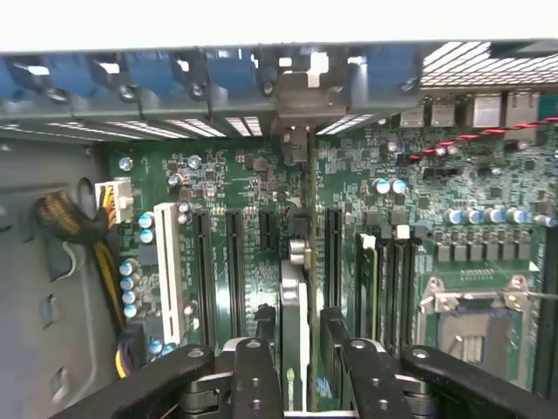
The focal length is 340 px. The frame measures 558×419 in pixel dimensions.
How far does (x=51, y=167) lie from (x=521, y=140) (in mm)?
257

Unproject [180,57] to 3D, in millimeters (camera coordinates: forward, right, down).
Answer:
(94, -27, -43)

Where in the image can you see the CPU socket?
[475, 323]

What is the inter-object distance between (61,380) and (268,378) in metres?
0.140

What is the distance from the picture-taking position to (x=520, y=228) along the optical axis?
0.725ft

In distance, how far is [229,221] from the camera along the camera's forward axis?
214 millimetres

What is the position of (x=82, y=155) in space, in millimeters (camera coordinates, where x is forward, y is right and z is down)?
(193, -111, -33)

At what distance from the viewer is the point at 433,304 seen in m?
0.226

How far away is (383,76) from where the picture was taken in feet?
0.302

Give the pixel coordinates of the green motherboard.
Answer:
(244, 175)

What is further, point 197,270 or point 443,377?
point 197,270

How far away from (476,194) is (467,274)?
5.3cm

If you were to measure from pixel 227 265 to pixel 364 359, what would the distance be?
137 mm

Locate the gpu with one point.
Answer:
[295, 296]

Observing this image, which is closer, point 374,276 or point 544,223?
point 374,276

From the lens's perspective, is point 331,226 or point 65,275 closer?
point 65,275

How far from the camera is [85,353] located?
191 millimetres

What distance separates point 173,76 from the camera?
9.1cm

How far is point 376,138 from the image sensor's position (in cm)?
21.1

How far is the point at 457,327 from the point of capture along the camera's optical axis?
0.228m
